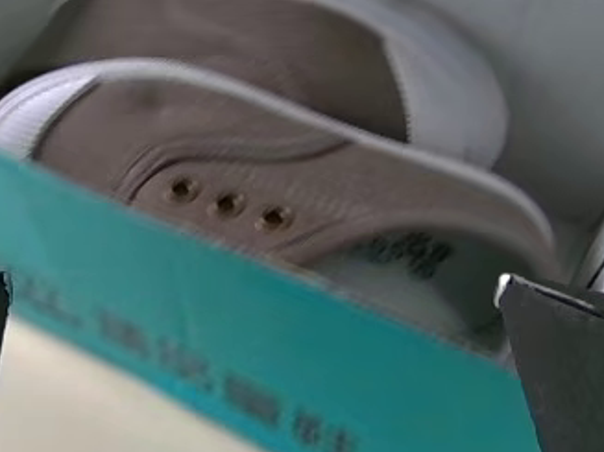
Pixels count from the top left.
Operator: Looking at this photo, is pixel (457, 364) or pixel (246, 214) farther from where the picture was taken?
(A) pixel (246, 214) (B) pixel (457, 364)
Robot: A
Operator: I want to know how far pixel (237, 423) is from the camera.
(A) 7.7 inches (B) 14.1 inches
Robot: A
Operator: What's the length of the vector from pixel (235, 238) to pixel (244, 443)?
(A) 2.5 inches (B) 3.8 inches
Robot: A
